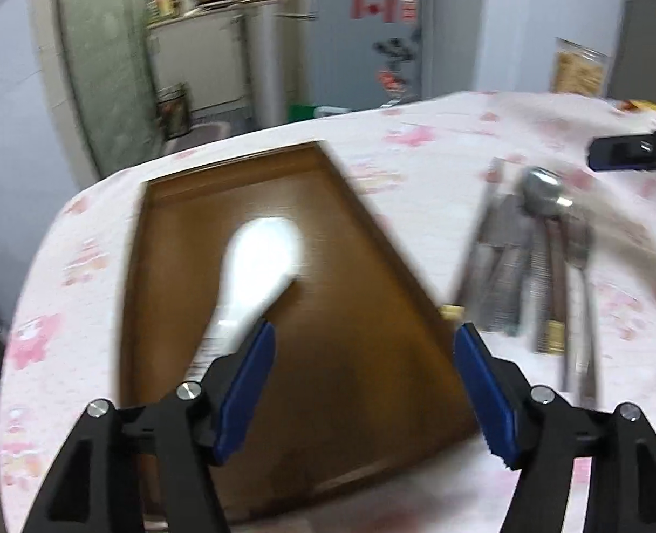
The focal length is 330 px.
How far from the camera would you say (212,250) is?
0.232 metres

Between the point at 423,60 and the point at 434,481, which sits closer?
the point at 434,481

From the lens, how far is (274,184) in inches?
11.30

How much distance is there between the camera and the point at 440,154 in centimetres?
33.7

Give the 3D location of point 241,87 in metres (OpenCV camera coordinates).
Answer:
(-0.607, -1.179, 1.943)

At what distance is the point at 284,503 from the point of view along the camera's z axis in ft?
0.345

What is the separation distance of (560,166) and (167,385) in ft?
1.453

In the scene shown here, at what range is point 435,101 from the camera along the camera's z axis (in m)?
0.433

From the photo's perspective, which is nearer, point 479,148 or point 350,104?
point 479,148

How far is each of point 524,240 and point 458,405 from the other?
158 millimetres

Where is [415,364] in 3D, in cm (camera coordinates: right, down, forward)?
(4.5, 5.2, 16.5)

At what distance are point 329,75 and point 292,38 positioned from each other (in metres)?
0.188

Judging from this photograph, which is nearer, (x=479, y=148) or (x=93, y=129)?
(x=479, y=148)

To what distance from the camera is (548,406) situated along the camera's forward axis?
0.208 feet

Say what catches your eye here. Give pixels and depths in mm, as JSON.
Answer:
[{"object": "brown wooden tray", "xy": [366, 327], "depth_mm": 183}, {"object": "white ceramic spoon", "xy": [258, 262], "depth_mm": 196}]

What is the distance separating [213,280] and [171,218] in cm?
9.0

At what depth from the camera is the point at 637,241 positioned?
223 mm

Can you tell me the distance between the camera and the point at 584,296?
0.190 meters
